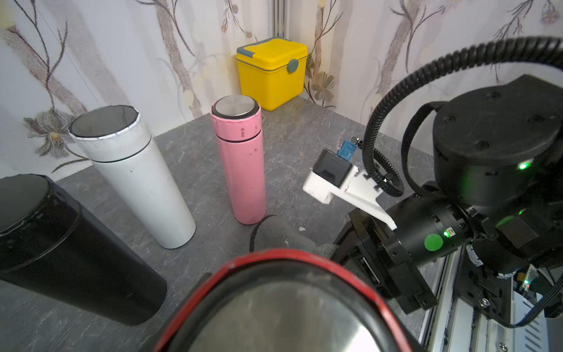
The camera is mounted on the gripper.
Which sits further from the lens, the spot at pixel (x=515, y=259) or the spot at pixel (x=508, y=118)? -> It's the spot at pixel (x=515, y=259).
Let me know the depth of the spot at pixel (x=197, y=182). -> About 45 cm from the camera.
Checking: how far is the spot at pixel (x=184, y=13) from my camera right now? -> Its depth is about 51 cm.
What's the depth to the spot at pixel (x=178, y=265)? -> Close to 33 cm.
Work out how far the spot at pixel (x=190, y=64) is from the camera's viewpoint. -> Roughly 58 cm from the viewpoint.
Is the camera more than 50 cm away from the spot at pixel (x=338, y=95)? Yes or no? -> Yes
